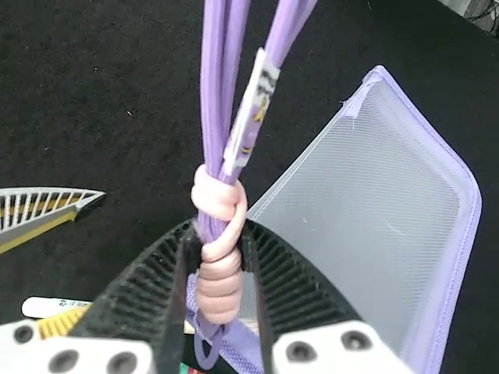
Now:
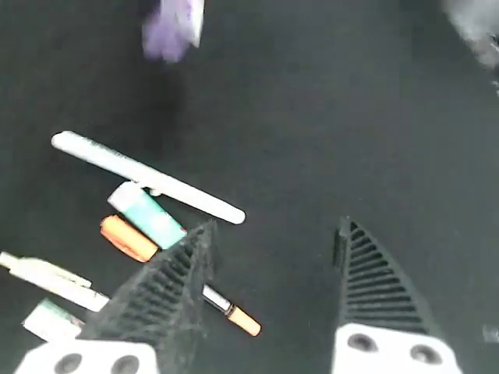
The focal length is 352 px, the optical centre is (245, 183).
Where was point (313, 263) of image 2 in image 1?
hidden
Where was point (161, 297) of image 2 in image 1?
on the gripper
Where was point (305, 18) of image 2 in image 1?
hidden
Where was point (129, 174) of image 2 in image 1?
hidden
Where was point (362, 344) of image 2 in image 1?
on the gripper
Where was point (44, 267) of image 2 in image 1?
out of view
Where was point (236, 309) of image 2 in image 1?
out of view
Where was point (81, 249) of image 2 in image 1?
out of view
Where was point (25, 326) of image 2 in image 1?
out of view
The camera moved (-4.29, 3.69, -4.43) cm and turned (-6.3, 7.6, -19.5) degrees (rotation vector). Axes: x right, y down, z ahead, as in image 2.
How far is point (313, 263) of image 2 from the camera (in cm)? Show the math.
In image 1: hidden, so can't triangulate
Depth ≈ 30.0 cm
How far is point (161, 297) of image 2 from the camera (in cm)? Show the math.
In image 1: it moves with the camera, so can't triangulate
Depth ≈ 9.5 cm
